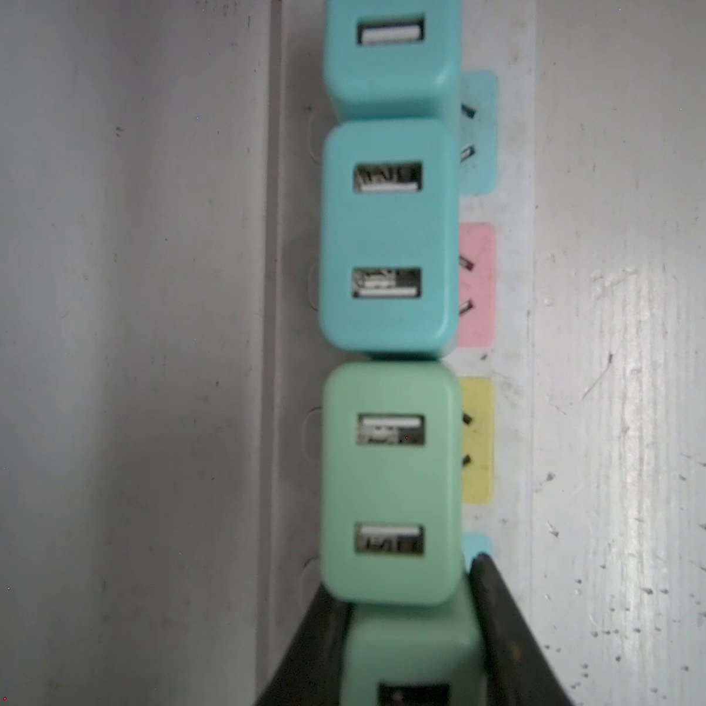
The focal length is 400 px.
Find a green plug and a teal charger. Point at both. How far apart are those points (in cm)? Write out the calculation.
Green plug: pixel (411, 653), depth ≈ 6.8 cm
Teal charger: pixel (386, 239), depth ≈ 7.2 cm
Difference across the image ≈ 6.7 cm
Depth difference = 7.2 − 6.8 = 0.4 cm
Total distance = √(difference across the image² + depth difference²) = √(6.7² + 0.4²) = 6.7 cm
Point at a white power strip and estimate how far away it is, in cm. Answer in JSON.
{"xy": [512, 366], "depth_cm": 11.5}
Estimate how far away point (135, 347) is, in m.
0.156
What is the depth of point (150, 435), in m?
0.155
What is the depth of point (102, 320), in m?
0.158
